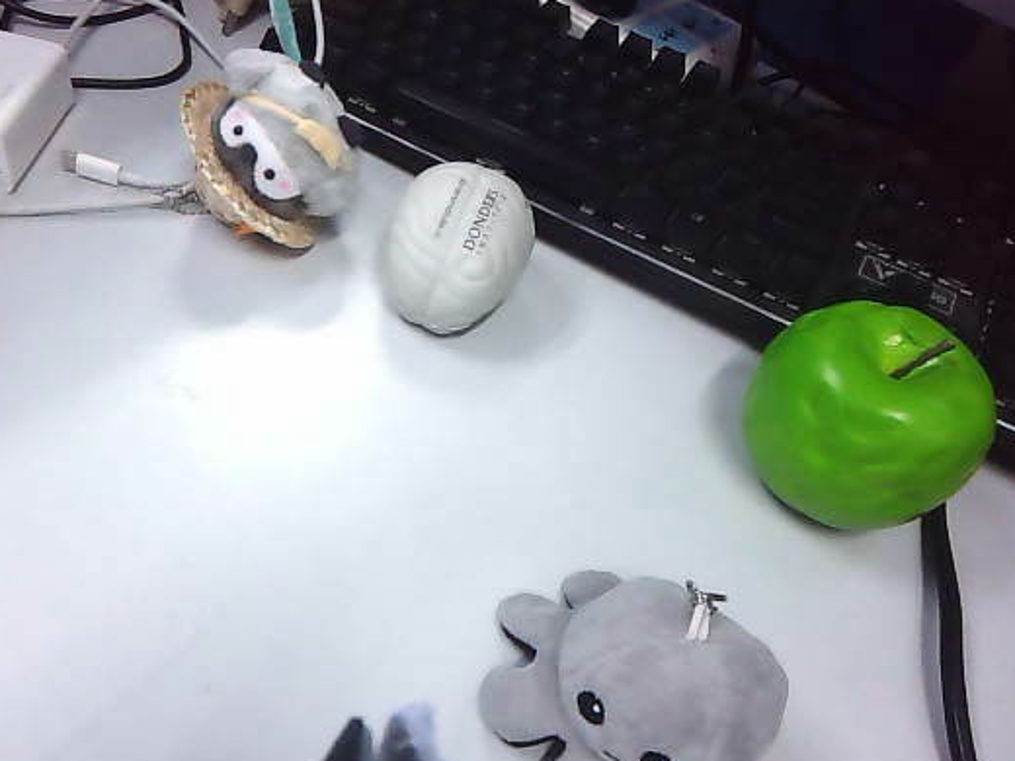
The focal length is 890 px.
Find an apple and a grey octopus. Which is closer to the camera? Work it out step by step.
Apple: at (869, 412), depth ≈ 29.4 cm
Grey octopus: at (637, 709), depth ≈ 22.6 cm
Depths: 22.6 < 29.4
Answer: grey octopus
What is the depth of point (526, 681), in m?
0.260
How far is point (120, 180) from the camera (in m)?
0.381
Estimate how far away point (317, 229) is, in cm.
38.7
